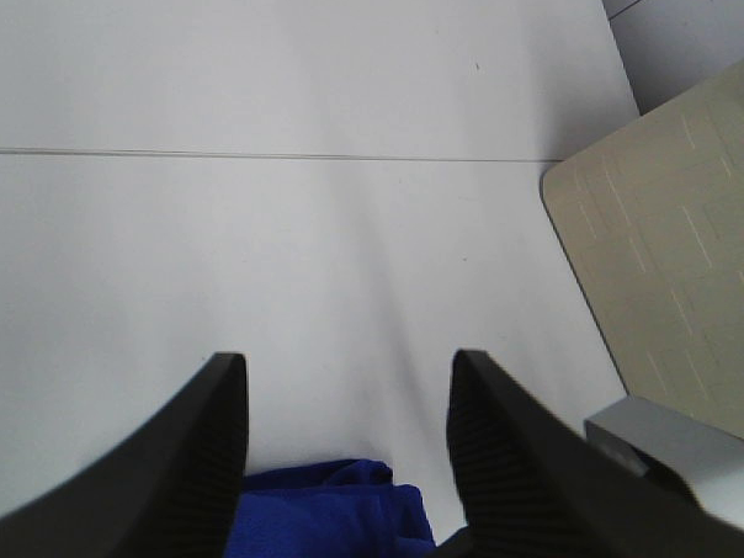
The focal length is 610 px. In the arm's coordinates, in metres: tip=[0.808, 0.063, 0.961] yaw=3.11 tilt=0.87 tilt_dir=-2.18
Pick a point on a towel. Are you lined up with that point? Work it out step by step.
Towel: pixel (338, 509)
Going straight down, the gripper lands at: (79, 422)
Gap right in the image ≈ 0.135 m
Gap up in the image ≈ -0.044 m
Image right, in the arm's axes = (cos(yaw), sin(yaw)) = (cos(3.11), sin(3.11)) = (-1.000, 0.032)
Image up, in the arm's axes = (-sin(yaw), cos(yaw)) = (-0.032, -1.000)
Move = gap right · image right + gap up · image up = 0.135 · (-1.000, 0.032) + (-0.044) · (-0.032, -1.000) = (-0.134, 0.048) m
New position = tip + move = (0.808, 0.063) + (-0.134, 0.048) = (0.674, 0.111) m
Length of the move = √((-0.134)² + 0.048²) = 0.142 m
Lined up (within 0.02 m)? 0.142 ≥ 0.02, so no
